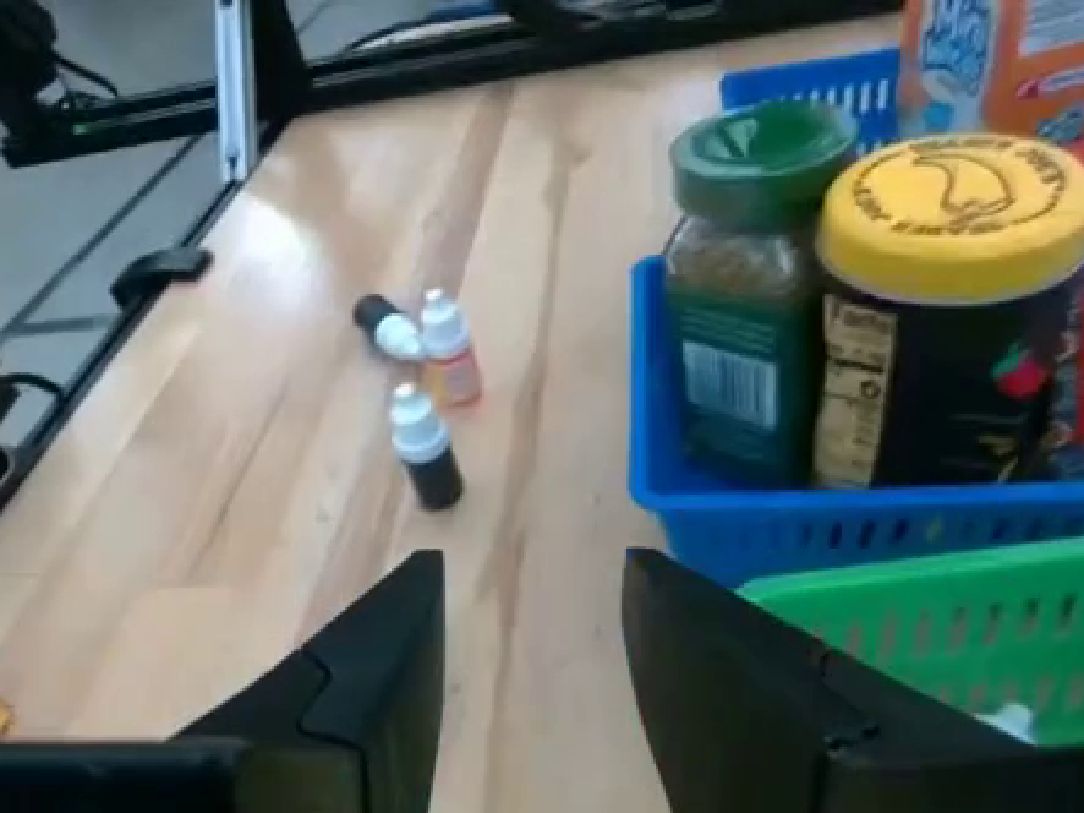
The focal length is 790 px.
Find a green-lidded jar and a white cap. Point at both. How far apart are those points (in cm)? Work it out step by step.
Green-lidded jar: pixel (762, 157), depth ≈ 18.9 cm
White cap: pixel (419, 437), depth ≈ 26.1 cm
Offset across the image ≈ 10.8 cm
Depth offset = 26.1 - 18.9 = 7.2 cm
Straight-line distance = √(offset across the image² + depth offset²) = √(10.8² + 7.2²) = 13.0 cm
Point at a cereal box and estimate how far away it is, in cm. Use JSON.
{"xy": [1014, 62], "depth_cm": 25.8}
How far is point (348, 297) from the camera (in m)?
0.41
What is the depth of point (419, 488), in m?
0.28
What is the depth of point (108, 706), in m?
0.25
